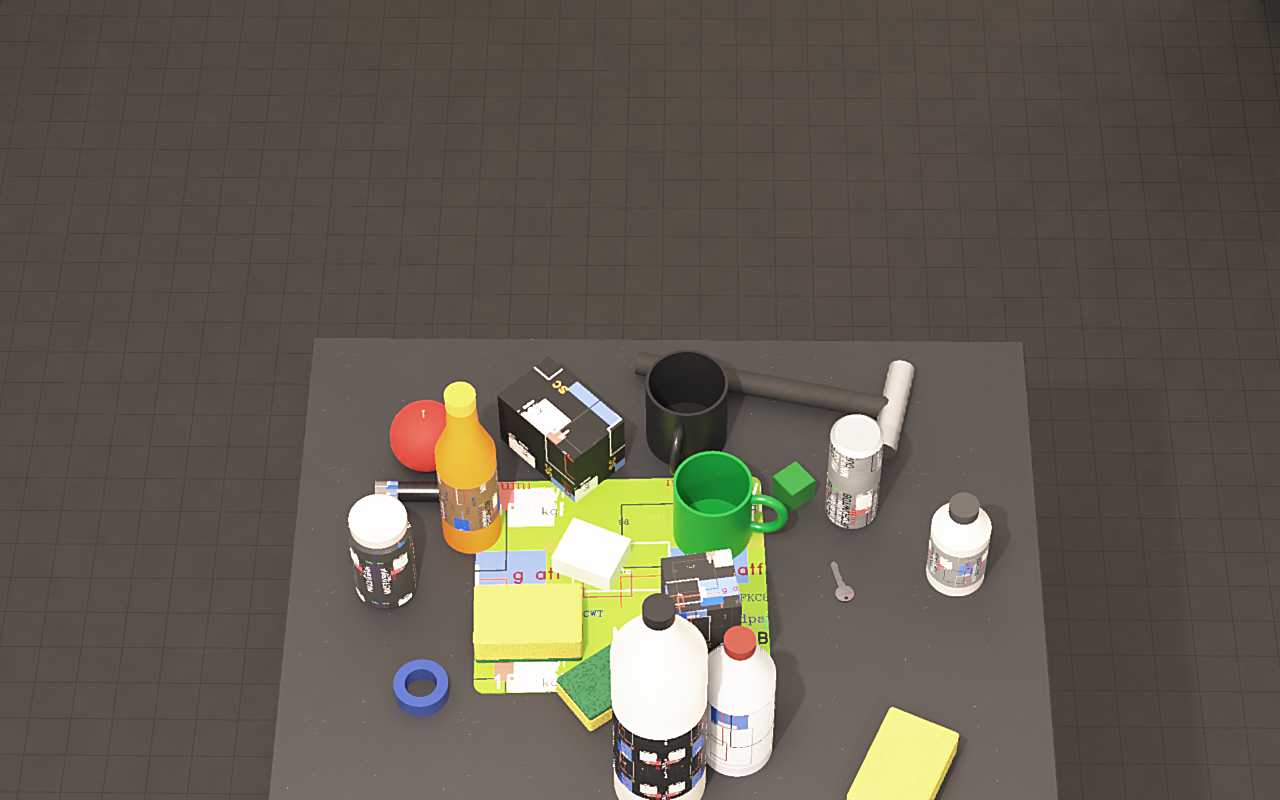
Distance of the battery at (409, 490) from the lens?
3.1 m.

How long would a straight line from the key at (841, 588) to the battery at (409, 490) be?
0.5 m.

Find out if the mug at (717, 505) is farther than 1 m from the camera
Yep.

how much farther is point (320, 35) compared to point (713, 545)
1.6 m.

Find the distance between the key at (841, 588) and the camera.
3.0 m.

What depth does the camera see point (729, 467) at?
3.0 m.

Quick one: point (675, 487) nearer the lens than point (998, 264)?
Yep.

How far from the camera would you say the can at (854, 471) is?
3.0 m.

